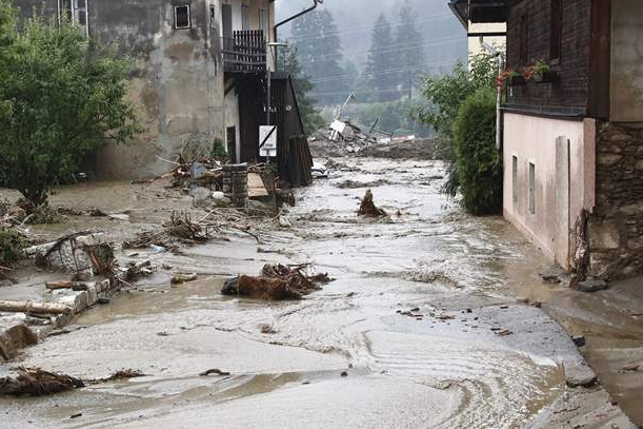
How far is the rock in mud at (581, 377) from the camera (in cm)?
835.2
